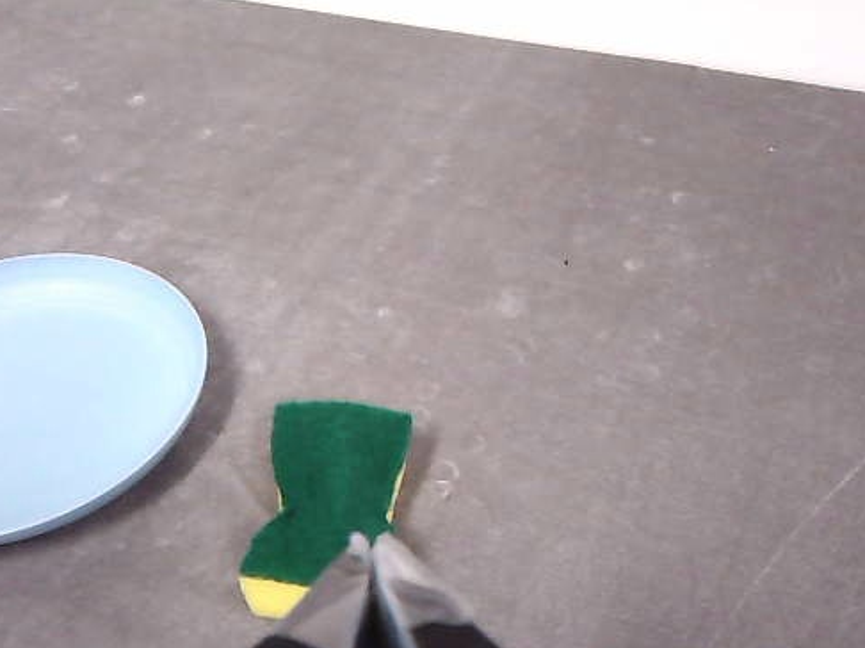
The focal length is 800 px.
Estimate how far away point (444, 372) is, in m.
0.441
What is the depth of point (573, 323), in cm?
46.5
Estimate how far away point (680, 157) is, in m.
0.575
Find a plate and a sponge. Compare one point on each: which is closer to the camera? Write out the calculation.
Plate: pixel (16, 390), depth ≈ 42.9 cm
Sponge: pixel (337, 449), depth ≈ 36.2 cm
Depths: 36.2 < 42.9
Closer: sponge
